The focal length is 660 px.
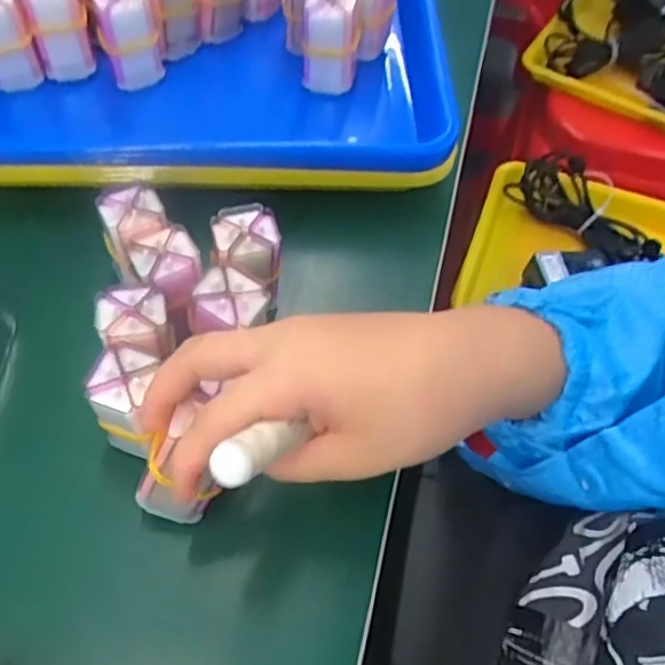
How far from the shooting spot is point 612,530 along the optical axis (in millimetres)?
319

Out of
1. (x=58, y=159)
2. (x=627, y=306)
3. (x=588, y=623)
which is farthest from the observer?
(x=58, y=159)

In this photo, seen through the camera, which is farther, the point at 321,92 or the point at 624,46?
the point at 624,46

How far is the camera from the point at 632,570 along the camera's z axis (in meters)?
0.271

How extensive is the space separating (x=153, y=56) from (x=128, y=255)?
171 millimetres

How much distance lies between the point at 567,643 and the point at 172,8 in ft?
1.465

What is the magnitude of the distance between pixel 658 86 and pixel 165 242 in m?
0.847

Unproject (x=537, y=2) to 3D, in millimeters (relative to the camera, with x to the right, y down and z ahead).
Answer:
(366, -595, 1286)

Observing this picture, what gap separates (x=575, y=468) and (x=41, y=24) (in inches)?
15.88

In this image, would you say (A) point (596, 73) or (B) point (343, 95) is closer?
(B) point (343, 95)

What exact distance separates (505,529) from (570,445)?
0.194 m

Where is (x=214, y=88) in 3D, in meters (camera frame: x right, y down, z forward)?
(-0.086, -0.173, 0.480)

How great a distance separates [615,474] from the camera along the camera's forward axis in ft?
0.903

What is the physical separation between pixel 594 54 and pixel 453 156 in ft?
2.157

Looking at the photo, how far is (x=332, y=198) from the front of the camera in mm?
458

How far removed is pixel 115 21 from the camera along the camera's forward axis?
0.408 meters

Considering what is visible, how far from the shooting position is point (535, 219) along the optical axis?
816 millimetres

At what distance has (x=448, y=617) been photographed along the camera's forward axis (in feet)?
1.653

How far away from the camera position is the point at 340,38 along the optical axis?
1.400 feet

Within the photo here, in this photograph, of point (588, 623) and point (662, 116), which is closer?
point (588, 623)

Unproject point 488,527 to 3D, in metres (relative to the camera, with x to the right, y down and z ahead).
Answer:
(0.110, 0.140, 0.478)

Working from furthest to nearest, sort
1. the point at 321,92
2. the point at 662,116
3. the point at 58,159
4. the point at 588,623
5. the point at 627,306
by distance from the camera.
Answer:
the point at 662,116 → the point at 321,92 → the point at 58,159 → the point at 588,623 → the point at 627,306

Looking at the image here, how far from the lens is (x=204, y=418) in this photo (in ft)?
0.847
